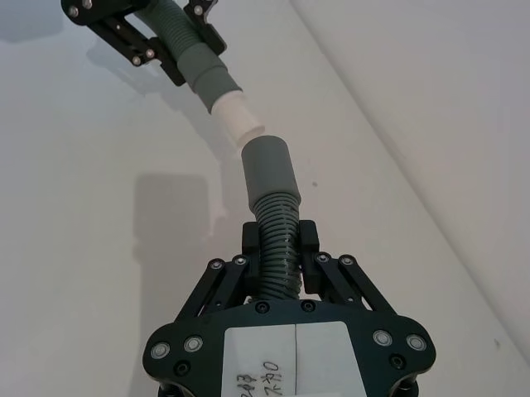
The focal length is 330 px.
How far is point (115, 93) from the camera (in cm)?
29.0
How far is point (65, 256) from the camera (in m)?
0.226
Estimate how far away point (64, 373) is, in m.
0.199
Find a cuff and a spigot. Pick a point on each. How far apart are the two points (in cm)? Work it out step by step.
Cuff: at (267, 169), depth ≈ 17.7 cm
Spigot: at (236, 116), depth ≈ 18.4 cm
Gap in the image plane ≈ 3.6 cm
Depth gap = 18.4 − 17.7 = 0.7 cm
Total distance = √(gap in the image plane² + depth gap²) = √(3.6² + 0.7²) = 3.7 cm
